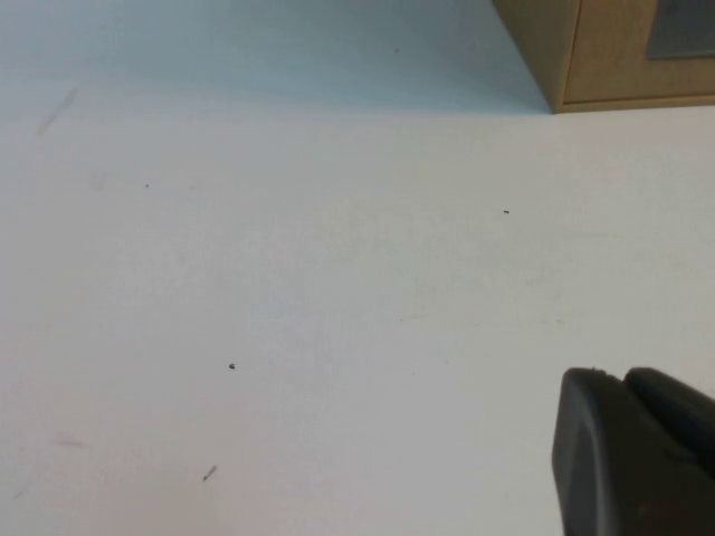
Query: What's the spatial distance between the point at [655, 436] and the point at [65, 111]? Give it in mm. A rough figure will do. Say it as you would aloud.
Result: five hundred five millimetres
Query: Find the depth of the point at [655, 436]. Give it in mm. A rough figure will do. Say it as you would aloud.
Result: ninety-one millimetres
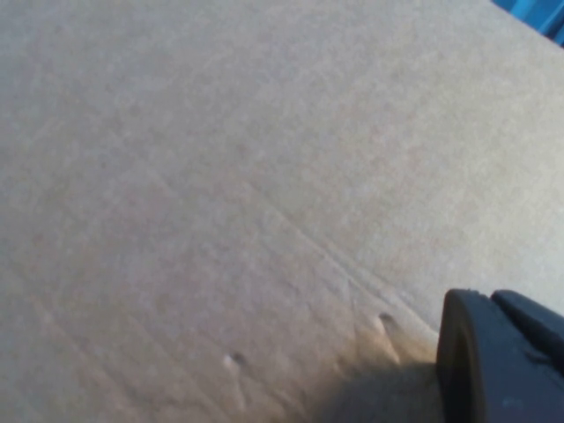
Query: What's the spatial distance between the point at [304, 209] and the point at [174, 329]? Give it in mm. A rough figure will do. Say it as you would aloud.
Result: forty-three millimetres
Query: Find the depth of the point at [515, 70]. Give it in mm. A rough figure will do. Say it as you would aloud.
Result: one hundred eighty millimetres
